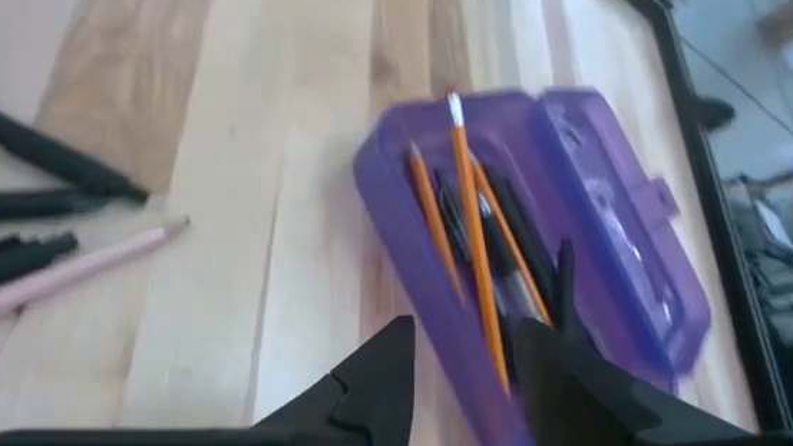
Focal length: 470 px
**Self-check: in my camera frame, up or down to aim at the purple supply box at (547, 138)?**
up

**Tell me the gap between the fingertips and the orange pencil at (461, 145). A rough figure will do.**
14 cm

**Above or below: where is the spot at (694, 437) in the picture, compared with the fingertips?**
below

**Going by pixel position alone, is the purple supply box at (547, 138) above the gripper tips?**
yes

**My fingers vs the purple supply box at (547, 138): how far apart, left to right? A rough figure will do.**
right by 7 cm

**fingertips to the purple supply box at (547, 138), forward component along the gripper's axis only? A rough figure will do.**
21 cm

